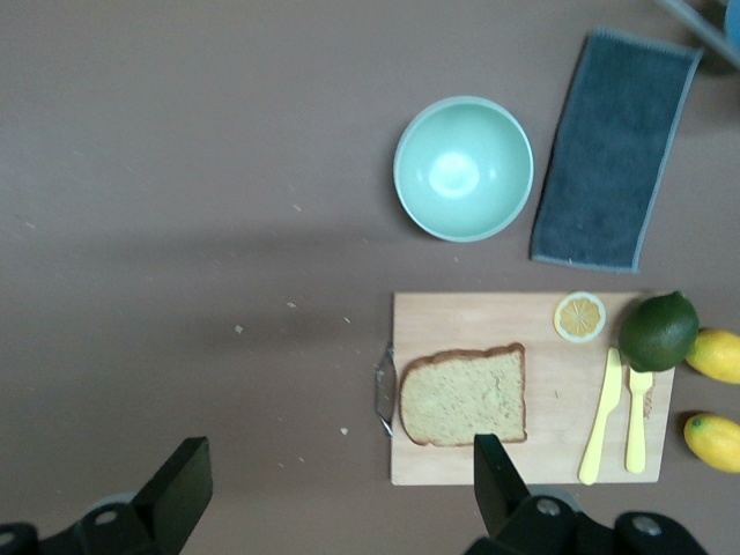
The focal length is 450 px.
Question: How far away does the point at [287, 66] sit from the point where this was shot (millimetres)?
Answer: 453 millimetres

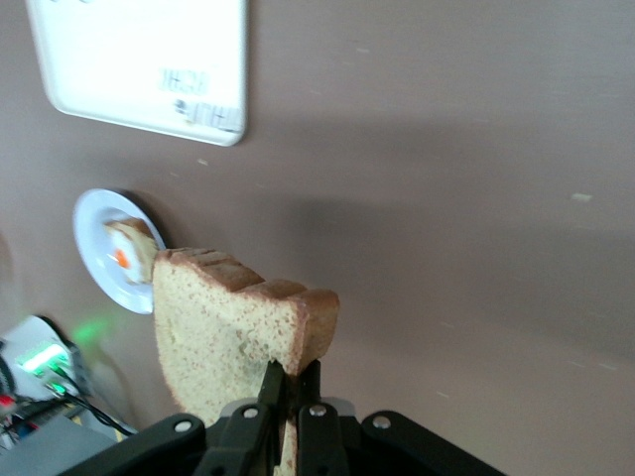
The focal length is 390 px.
Question: How far away does the point at [445, 446] sit from the point where this was shot (millimetres)?
Answer: 98 millimetres

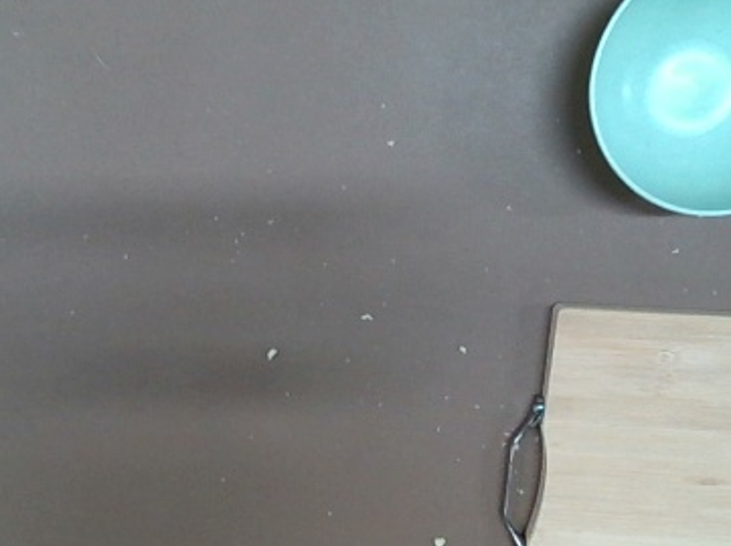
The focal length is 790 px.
Question: How far away does the point at [691, 15] sit from the point where this was shot (millimetres)?
Answer: 441 millimetres

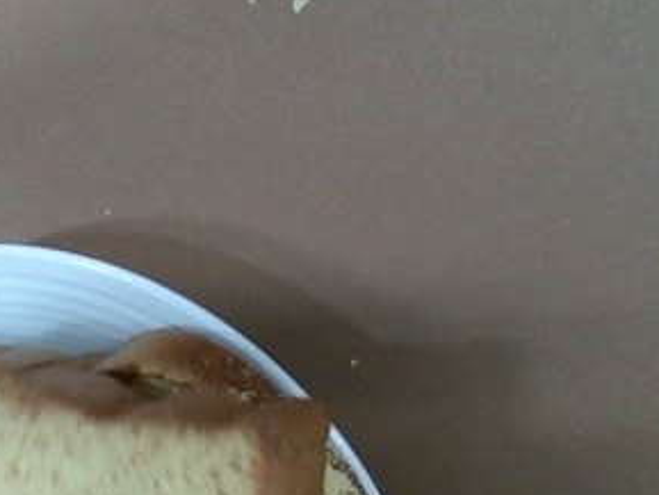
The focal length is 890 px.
Question: How far away does the point at [176, 96] sit from the point where this was shot (millimetres)?
Answer: 229 millimetres

